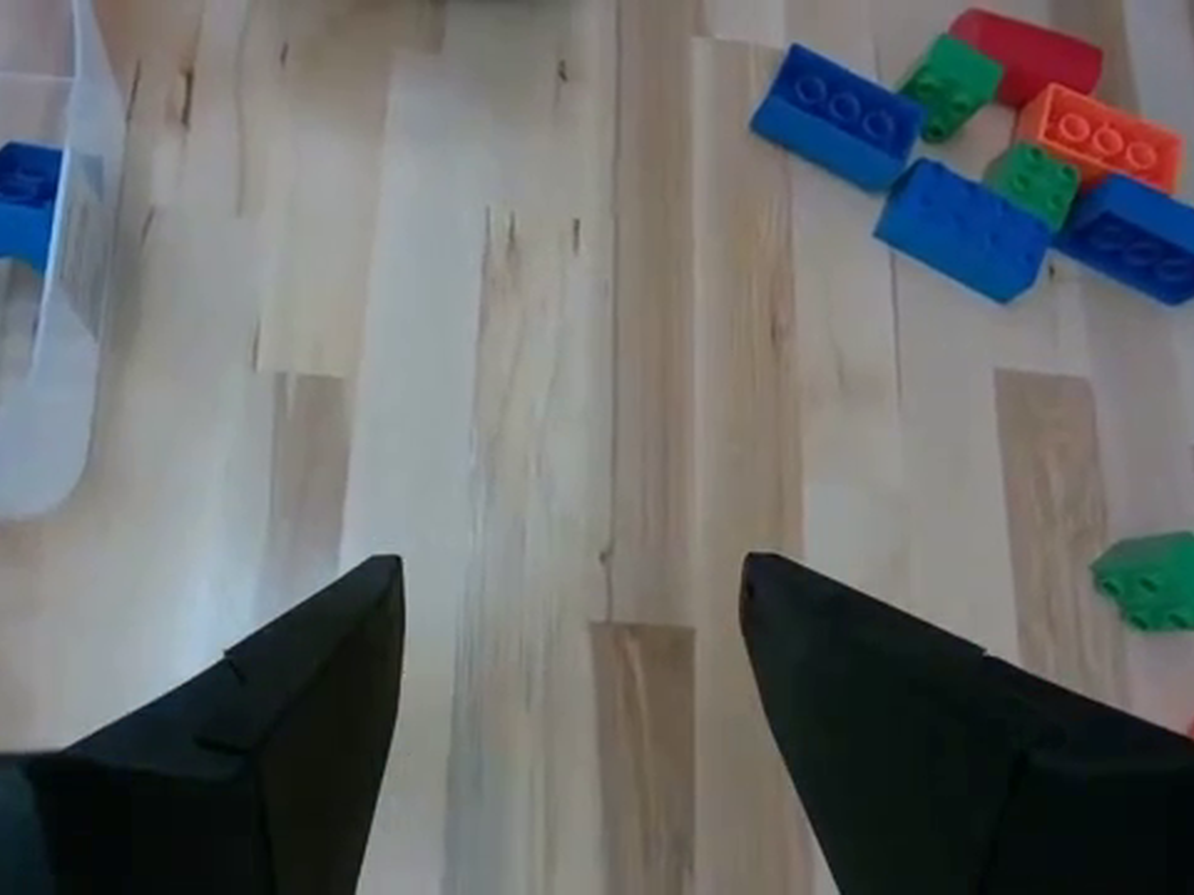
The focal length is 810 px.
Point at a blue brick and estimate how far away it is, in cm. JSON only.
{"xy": [951, 222], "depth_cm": 32.8}
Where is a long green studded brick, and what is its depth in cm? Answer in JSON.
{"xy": [956, 75], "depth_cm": 33.6}
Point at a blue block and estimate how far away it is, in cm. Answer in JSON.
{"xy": [829, 115], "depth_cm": 33.5}
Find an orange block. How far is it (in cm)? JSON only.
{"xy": [1095, 135], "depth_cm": 34.6}
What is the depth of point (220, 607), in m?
0.277
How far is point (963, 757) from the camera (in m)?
0.064
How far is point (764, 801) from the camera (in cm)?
28.3
